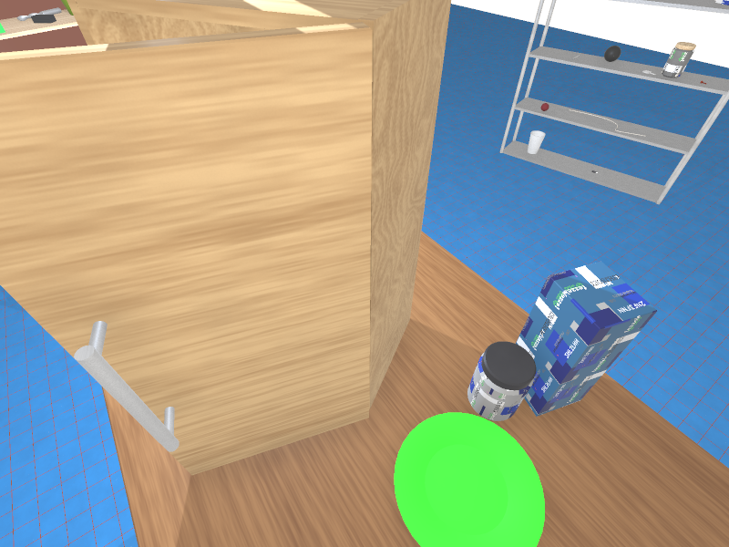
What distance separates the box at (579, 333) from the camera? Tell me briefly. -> The box at (579, 333) appears at a camera distance of 0.389m.
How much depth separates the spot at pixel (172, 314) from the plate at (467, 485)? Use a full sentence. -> Relative to the camera, the plate at (467, 485) is deeper than the spot at pixel (172, 314) by 0.168m.
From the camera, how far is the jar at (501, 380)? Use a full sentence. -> In this image, the depth of the jar at (501, 380) is roughly 0.431m.
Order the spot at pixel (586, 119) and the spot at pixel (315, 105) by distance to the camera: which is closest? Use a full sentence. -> Measured from the camera, the closer of the spot at pixel (586, 119) and the spot at pixel (315, 105) is the spot at pixel (315, 105).
